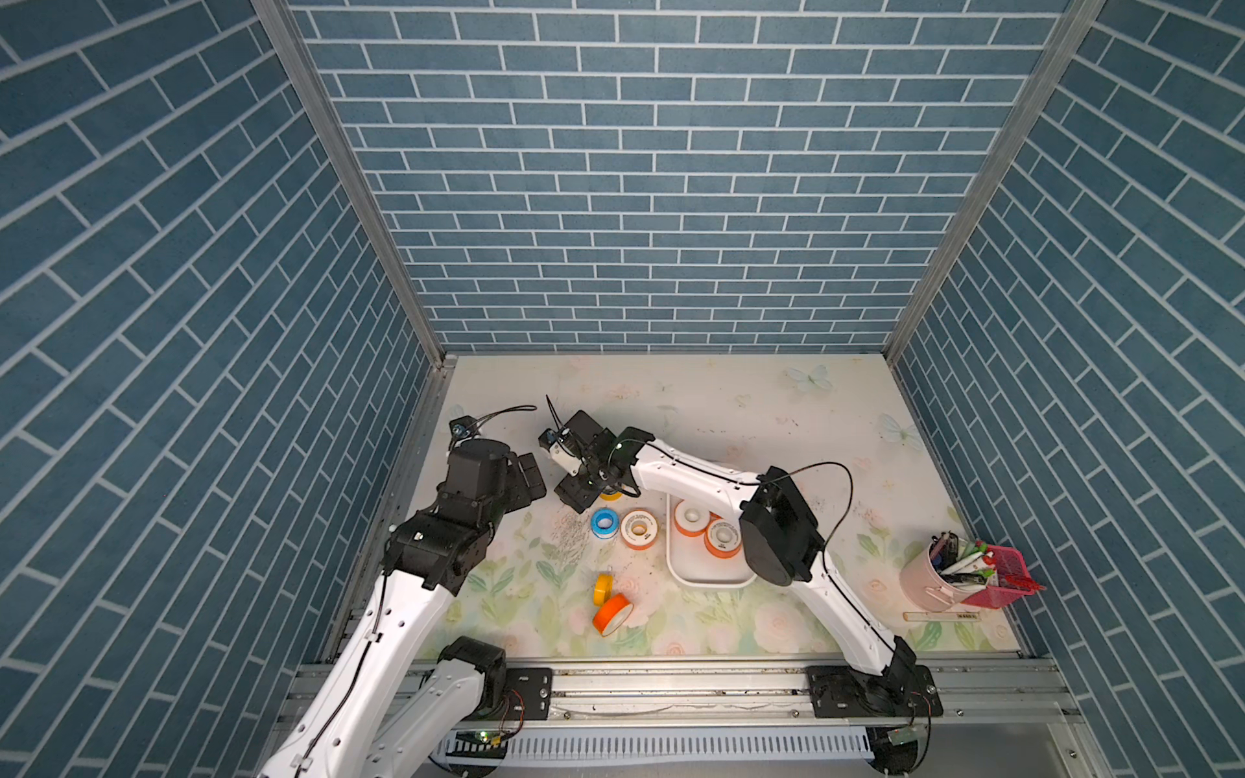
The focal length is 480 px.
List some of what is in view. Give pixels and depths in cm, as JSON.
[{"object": "pink basket", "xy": [1012, 577], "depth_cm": 80.0}, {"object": "orange sealing tape", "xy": [639, 529], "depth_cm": 92.6}, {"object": "small yellow tape roll", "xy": [602, 588], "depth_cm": 81.5}, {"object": "orange tape roll on edge", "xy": [614, 612], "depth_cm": 77.0}]
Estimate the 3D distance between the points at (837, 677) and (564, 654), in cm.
44.3
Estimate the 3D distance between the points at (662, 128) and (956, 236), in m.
0.650
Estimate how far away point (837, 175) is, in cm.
91.4
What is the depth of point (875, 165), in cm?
90.5
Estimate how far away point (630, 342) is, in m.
1.249
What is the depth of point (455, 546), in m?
0.486
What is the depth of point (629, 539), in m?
0.882
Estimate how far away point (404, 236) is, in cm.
101.0
